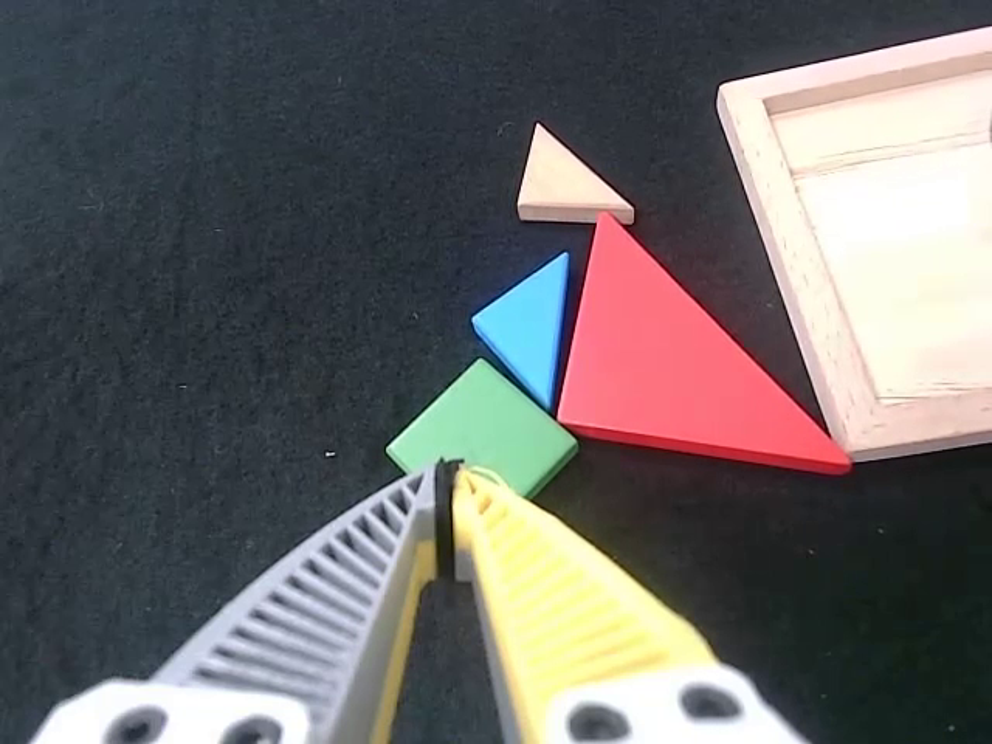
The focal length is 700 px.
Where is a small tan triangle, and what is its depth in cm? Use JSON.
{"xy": [566, 177], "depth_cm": 20.2}
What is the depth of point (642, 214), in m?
0.197
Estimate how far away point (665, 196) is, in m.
0.198
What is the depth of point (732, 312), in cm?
17.9
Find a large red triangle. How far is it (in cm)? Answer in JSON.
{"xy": [667, 374], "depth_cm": 16.8}
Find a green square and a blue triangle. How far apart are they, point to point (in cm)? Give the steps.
Green square: at (484, 433), depth: about 16.9 cm
Blue triangle: at (527, 324), depth: about 18.0 cm
Difference in the image plane: about 2.9 cm
Depth difference = 18.0 - 16.9 = 1.1 cm
Straight-line distance = sqrt(difference in the image plane^2 + depth difference^2) = sqrt(2.9^2 + 1.1^2) = 3.1 cm
